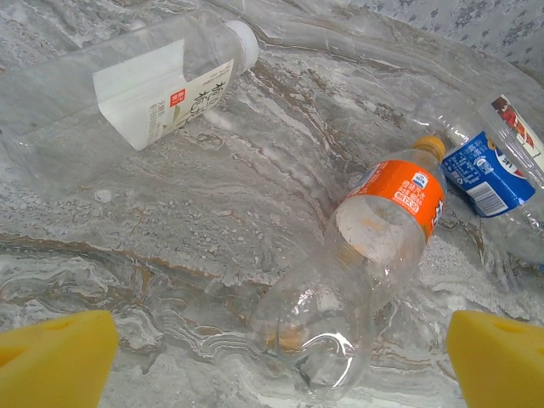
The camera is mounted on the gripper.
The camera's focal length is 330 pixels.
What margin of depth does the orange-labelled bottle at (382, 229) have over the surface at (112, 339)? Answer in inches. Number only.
5.0
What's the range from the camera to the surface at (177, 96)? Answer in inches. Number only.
8.7
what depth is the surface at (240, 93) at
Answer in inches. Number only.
12.3
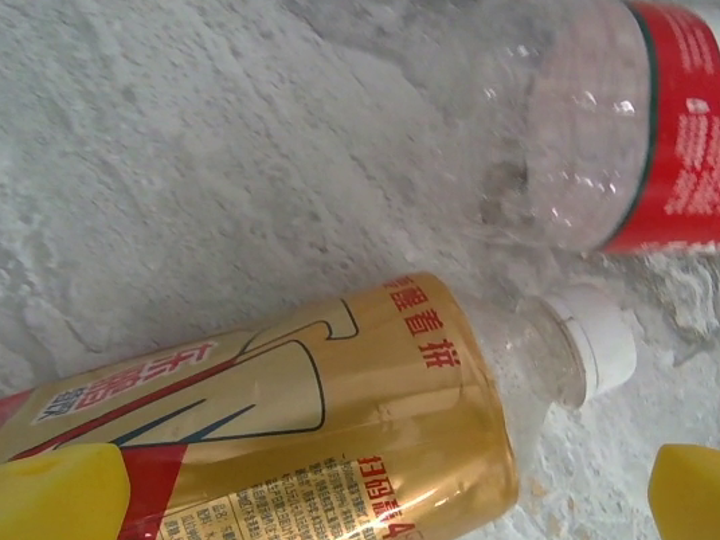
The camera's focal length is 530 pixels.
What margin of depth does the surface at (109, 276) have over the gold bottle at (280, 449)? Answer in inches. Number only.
2.0
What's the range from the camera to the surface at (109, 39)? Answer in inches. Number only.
5.9
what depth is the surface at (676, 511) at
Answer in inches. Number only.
3.3
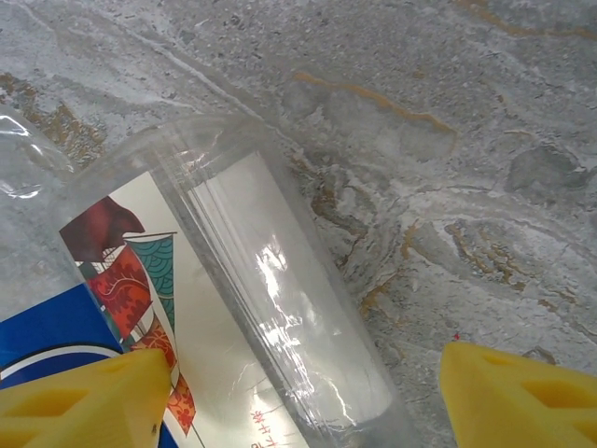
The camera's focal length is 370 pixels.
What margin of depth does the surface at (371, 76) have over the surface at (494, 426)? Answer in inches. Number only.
2.8
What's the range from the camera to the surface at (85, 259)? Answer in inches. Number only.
3.5
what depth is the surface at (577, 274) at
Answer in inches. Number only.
5.7
